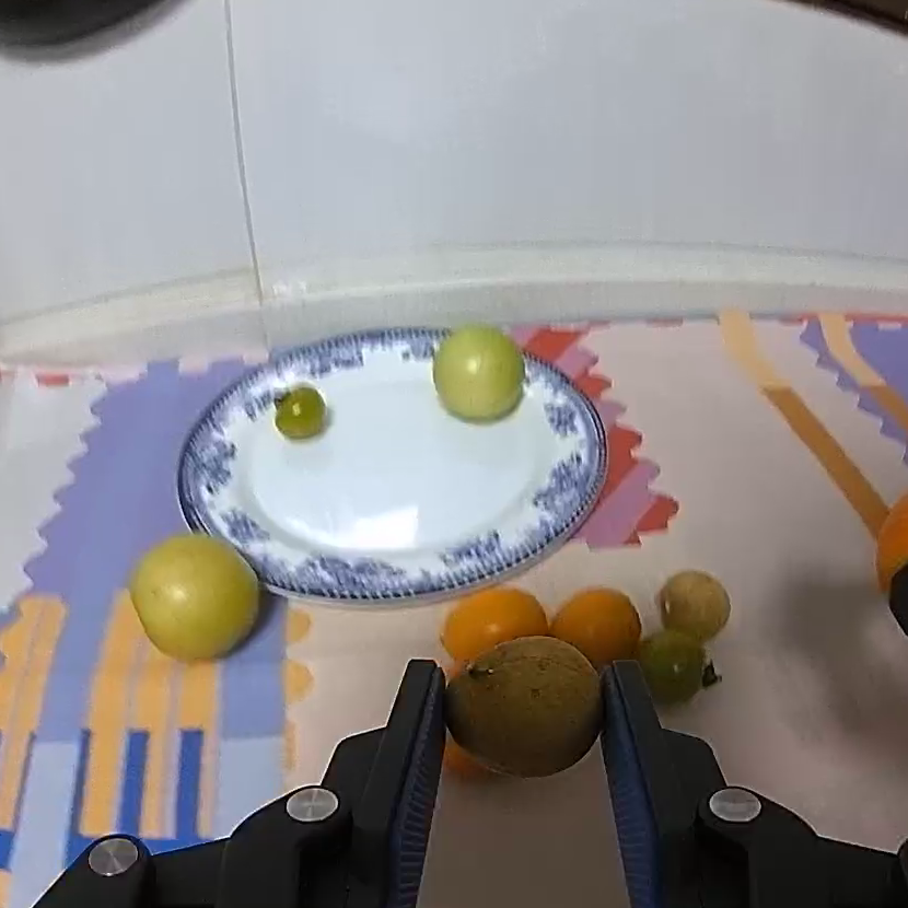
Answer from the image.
From the lens, the brown fruit @ (x=526, y=706) is about 0.108 meters away.
The distance from the blue-rimmed plate @ (x=405, y=503) to the brown fruit @ (x=526, y=706) is 0.214 meters.
A gripper closing on the brown fruit @ (x=526, y=706) needs an opening of about 0.026 meters.
